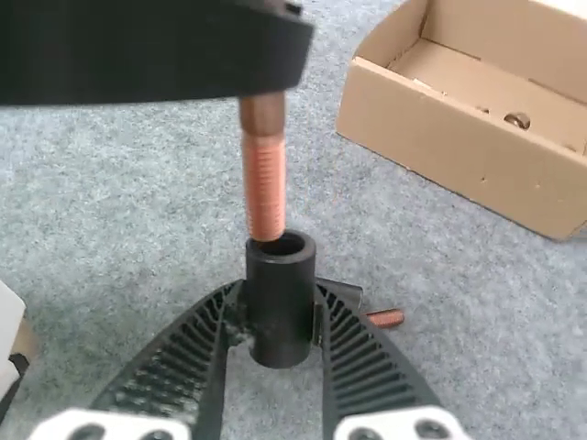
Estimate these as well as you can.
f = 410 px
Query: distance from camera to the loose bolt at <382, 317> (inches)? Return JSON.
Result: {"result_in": 9.5}
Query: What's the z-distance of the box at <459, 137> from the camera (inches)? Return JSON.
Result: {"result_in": 11.2}
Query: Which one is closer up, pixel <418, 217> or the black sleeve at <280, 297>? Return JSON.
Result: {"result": "black sleeve at <280, 297>"}
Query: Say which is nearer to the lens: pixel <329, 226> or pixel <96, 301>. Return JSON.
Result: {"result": "pixel <96, 301>"}
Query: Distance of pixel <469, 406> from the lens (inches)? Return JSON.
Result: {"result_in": 8.9}
